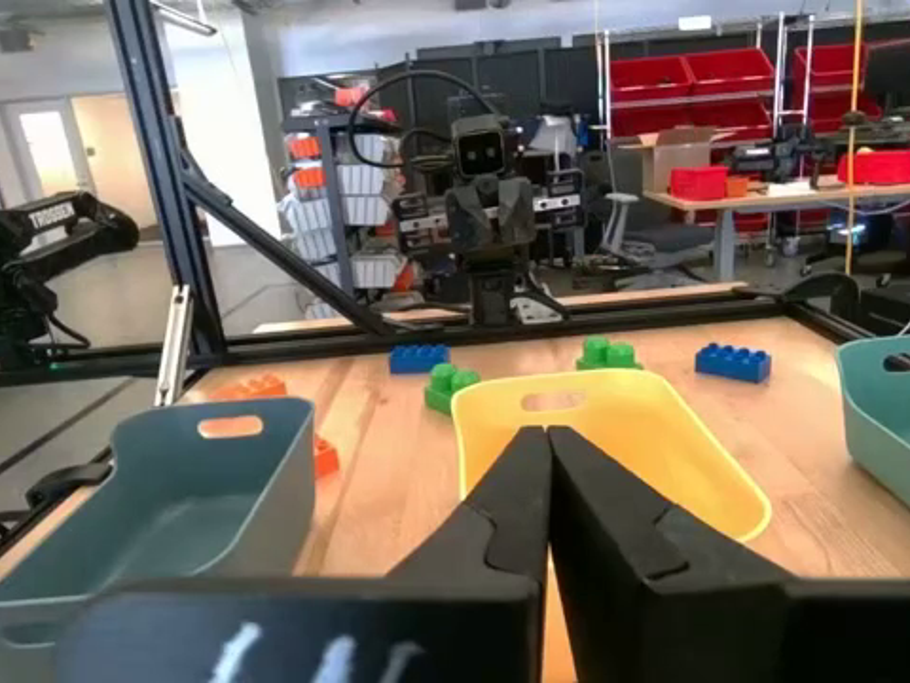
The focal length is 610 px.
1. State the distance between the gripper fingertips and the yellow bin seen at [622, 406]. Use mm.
~328 mm.
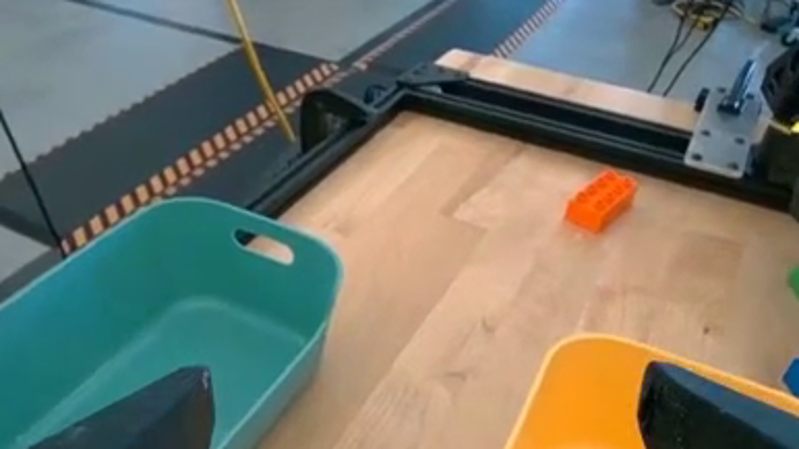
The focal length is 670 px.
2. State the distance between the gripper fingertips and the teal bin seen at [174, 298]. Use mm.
~378 mm.
